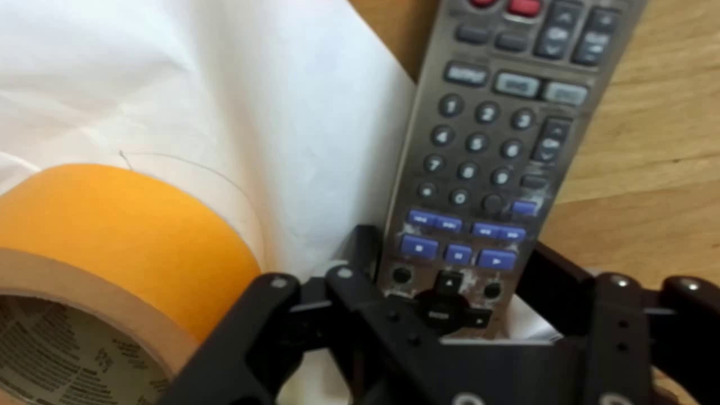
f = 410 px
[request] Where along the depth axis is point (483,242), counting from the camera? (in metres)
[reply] 0.134 m.
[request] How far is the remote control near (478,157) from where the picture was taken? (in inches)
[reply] 4.8 in.
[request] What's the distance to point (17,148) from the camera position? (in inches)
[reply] 6.0 in.
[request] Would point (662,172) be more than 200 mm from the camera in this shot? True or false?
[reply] False.
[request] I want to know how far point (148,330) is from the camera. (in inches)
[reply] 5.1 in.
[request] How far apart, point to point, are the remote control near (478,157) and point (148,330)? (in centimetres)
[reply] 11.5 cm.
